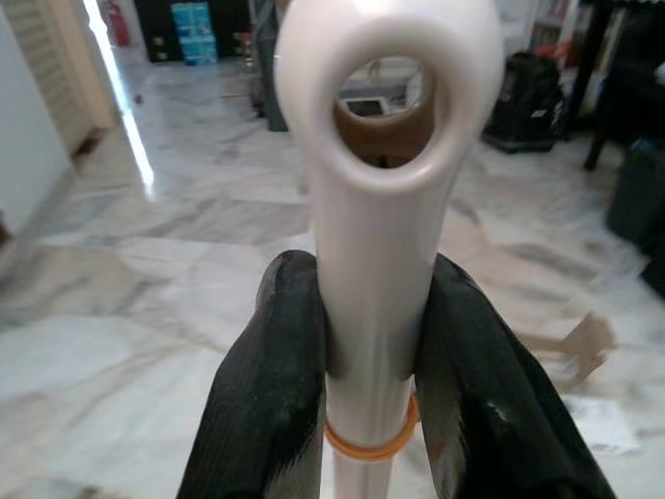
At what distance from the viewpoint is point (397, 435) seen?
0.108m

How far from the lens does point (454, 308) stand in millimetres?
76

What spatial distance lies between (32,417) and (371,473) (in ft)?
3.534

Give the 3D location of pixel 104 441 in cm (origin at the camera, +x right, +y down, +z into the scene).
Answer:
(-47.9, 39.5, 86.7)

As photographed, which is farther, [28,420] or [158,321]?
[158,321]

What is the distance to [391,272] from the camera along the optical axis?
6.9cm

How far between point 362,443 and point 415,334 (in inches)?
1.60

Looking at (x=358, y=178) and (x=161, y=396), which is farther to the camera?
(x=161, y=396)

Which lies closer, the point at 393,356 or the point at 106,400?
the point at 393,356

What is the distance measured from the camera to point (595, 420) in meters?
0.869

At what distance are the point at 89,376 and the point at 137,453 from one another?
0.251 m

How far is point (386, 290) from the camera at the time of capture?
7.1cm

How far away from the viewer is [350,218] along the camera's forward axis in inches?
2.50

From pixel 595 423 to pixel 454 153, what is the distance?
1.022 meters

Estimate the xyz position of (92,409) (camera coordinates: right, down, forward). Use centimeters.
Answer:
(-53.3, 34.9, 92.0)

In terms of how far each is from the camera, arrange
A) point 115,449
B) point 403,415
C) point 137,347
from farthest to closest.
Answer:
point 137,347, point 115,449, point 403,415

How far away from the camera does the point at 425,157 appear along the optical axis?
0.199 ft

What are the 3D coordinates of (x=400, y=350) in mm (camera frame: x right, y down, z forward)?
(12, 20, 82)

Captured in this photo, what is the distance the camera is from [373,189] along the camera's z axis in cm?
6.0

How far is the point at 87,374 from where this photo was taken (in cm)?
99.1

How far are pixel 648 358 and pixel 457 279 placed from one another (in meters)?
1.190

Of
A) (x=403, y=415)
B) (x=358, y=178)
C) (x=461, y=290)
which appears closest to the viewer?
(x=358, y=178)

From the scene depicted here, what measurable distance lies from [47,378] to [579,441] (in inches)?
47.04
